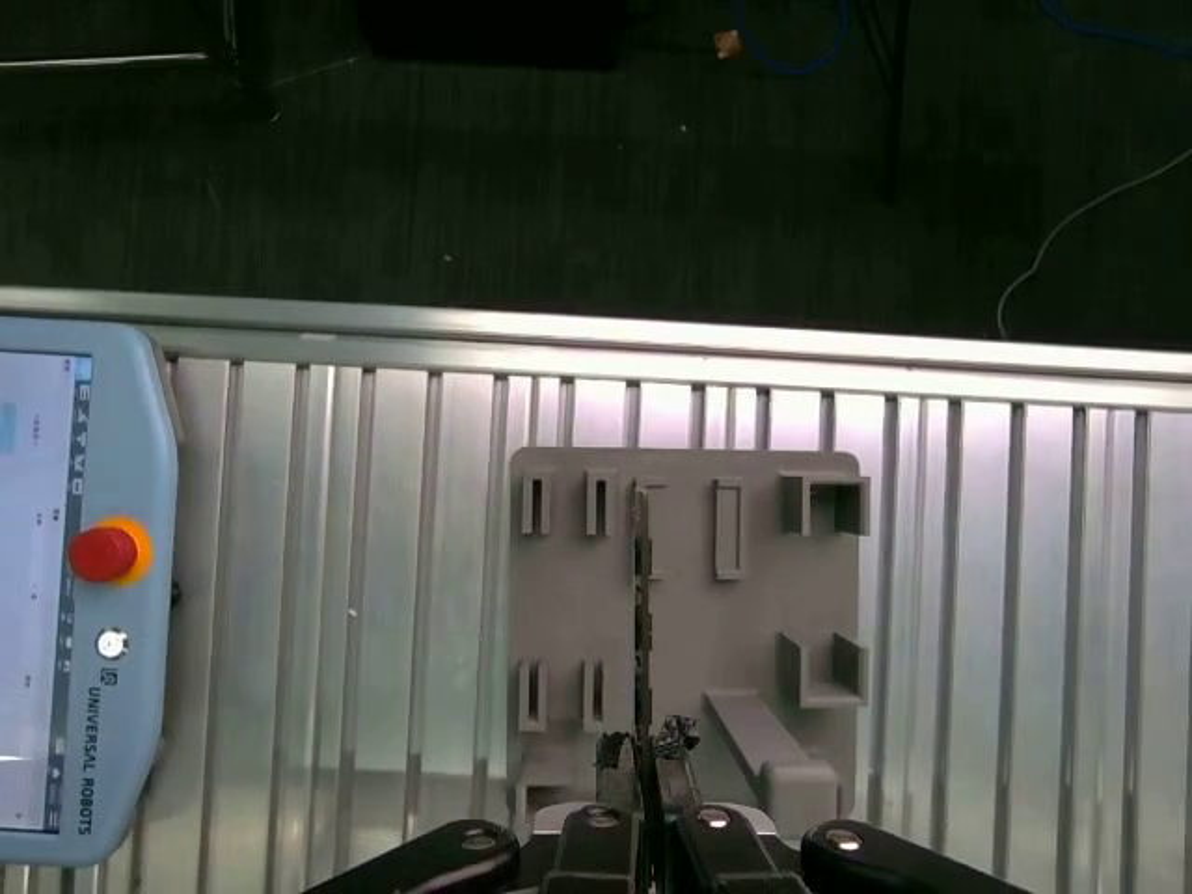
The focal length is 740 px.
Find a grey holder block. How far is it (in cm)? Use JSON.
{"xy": [829, 675], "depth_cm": 43.2}
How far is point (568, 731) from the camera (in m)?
0.432
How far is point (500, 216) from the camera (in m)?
1.240
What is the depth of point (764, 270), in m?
1.253
